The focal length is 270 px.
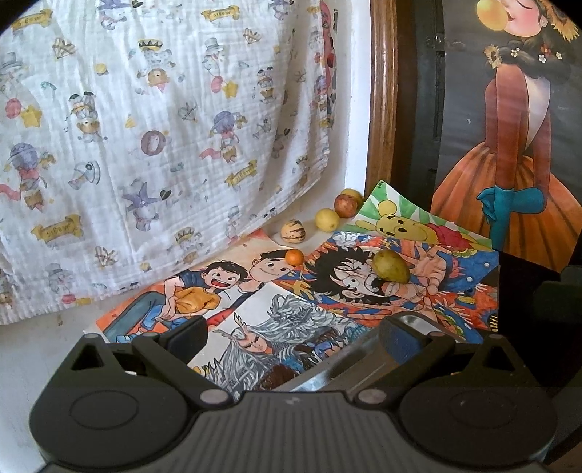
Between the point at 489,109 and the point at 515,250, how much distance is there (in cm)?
48.9

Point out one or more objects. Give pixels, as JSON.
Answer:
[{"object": "bench", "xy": [33, 349]}]

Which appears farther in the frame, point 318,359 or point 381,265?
point 381,265

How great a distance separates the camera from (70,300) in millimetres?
284

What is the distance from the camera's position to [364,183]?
775mm

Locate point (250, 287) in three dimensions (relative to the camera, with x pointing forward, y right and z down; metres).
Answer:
(0.443, -0.070, 0.057)

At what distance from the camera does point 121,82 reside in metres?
0.239

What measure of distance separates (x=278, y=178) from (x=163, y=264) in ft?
0.960

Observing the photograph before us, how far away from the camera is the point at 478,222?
2.547 feet

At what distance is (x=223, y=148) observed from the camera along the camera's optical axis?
1.316 ft

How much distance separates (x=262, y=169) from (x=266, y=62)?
0.204 metres

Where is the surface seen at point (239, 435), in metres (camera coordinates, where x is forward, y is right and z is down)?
(0.045, -0.011, 0.037)

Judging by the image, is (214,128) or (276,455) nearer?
(276,455)

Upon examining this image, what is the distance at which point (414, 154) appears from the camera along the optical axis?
83.8 cm

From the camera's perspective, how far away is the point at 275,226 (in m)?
0.617

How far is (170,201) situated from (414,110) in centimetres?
82.1

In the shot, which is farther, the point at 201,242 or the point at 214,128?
the point at 201,242

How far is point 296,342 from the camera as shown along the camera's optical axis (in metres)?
0.335
